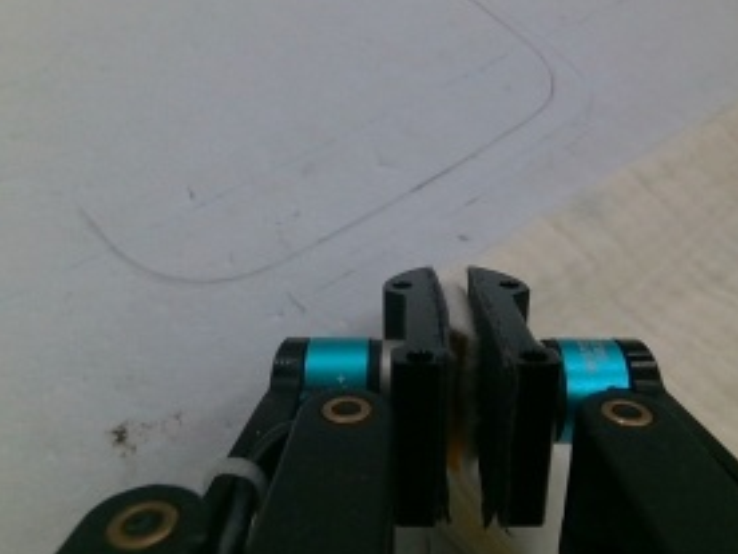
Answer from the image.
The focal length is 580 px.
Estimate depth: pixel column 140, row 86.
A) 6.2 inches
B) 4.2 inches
A
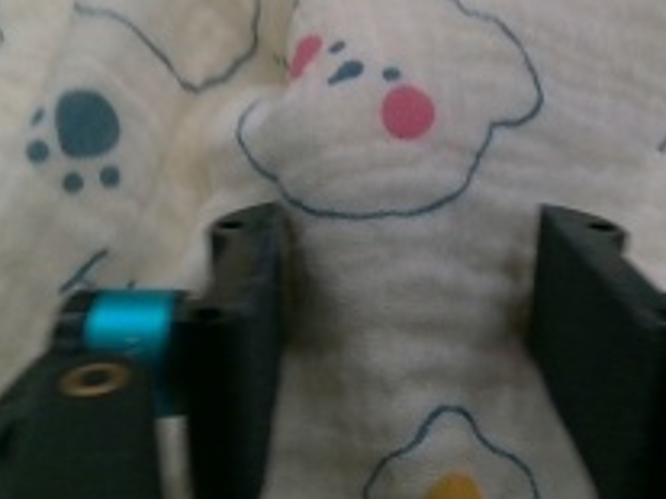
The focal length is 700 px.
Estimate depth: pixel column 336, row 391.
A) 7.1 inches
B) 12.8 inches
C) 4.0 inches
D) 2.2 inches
C
